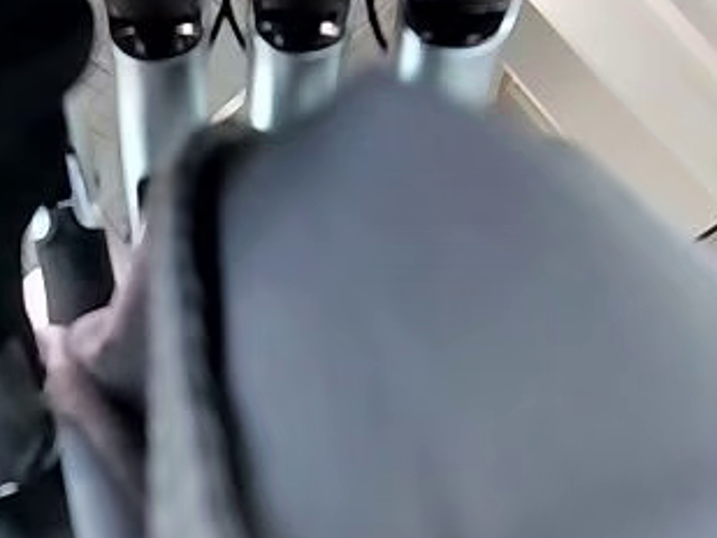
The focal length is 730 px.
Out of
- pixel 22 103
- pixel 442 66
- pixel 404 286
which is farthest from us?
pixel 442 66

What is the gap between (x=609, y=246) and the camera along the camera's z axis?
8.9 centimetres

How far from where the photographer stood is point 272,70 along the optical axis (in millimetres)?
119

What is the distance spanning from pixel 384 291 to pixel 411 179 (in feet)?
0.051

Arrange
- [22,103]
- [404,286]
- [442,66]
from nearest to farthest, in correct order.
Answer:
[22,103] → [404,286] → [442,66]

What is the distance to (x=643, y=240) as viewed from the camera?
9.2cm

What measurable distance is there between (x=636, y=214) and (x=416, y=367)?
0.034 m

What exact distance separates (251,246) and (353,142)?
1.9cm

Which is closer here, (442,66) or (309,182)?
(309,182)

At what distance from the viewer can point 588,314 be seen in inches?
3.33

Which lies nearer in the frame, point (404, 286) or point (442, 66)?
point (404, 286)

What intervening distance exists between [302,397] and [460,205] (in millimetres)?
29

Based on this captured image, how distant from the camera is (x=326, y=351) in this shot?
0.080 metres

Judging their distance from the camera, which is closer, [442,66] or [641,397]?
[641,397]

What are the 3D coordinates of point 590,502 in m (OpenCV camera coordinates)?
(0.022, 0.023, 0.077)

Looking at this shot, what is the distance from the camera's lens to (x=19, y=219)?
0.073 m

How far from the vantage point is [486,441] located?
7.8 centimetres

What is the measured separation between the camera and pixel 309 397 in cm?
7.8

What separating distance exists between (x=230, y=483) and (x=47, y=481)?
1.17 inches

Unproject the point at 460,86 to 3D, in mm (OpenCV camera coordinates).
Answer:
(15, -27, 118)

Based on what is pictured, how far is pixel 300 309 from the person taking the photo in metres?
0.082

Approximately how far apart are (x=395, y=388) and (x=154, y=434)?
0.086 ft

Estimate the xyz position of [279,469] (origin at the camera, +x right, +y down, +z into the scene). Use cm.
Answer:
(-0.8, 2.0, 7.4)
